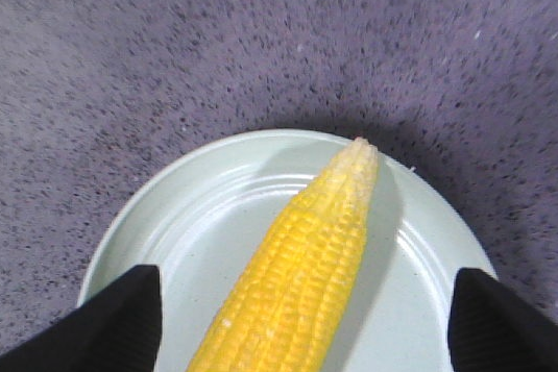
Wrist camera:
Say whether the arm needs to shift left or right to align with the cream plate.
=> left
how far ahead along the gripper direction is the cream plate
=> roughly 0.122 m
